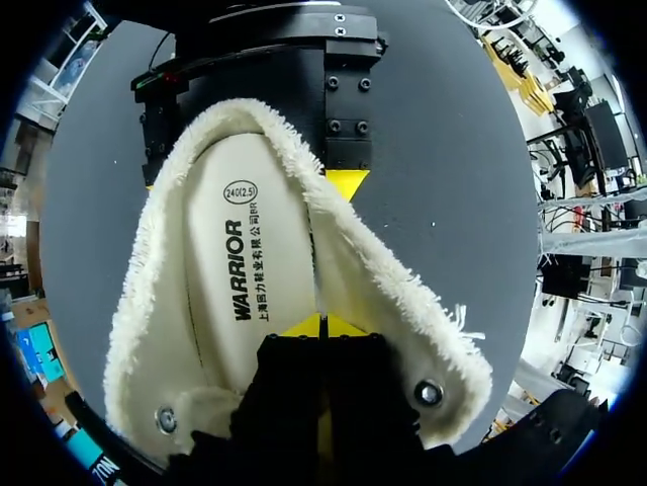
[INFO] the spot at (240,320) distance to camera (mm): 92
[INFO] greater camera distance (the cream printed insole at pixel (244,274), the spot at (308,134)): spot at (308,134)
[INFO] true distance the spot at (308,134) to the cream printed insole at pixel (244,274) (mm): 89
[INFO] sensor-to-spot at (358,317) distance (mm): 88
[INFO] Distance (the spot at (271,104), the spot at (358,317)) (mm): 134
